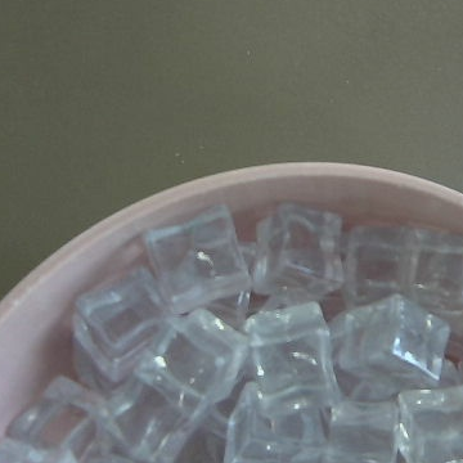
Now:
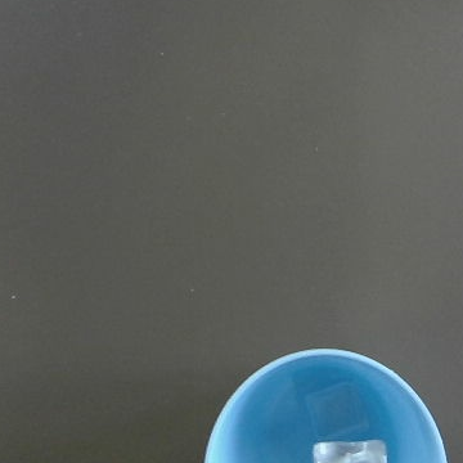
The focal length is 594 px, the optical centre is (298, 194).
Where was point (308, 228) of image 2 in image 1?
out of view
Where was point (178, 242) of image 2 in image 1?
out of view
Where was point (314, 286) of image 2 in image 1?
out of view
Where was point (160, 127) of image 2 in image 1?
out of view
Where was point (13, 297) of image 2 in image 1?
out of view
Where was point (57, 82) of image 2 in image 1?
out of view
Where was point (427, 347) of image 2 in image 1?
out of view
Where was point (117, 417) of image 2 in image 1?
out of view
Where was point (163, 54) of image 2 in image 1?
out of view
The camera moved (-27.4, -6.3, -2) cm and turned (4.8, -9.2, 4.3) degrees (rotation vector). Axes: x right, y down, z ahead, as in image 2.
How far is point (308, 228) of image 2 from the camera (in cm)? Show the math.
Match in image 1: out of view, so can't triangulate
Estimated depth: about 28.5 cm
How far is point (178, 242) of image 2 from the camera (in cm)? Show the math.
Match in image 1: out of view, so can't triangulate
Estimated depth: about 28.4 cm
